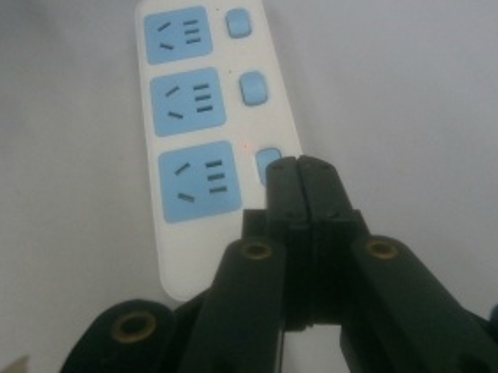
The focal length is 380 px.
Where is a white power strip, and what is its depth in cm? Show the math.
Location: (215, 104)
Edge pixels: (148, 147), (297, 132)
Apparent size = sqrt((297 - 148)^2 + (147 - 132)^2) = 150 px
Physical size: about 7.0 cm
Distance from the camera = focal length * physical size / apparent size = 380 * 7.0 / 150 = 17.7 cm
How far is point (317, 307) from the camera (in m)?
0.081
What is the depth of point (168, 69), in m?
0.194
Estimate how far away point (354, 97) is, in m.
0.219
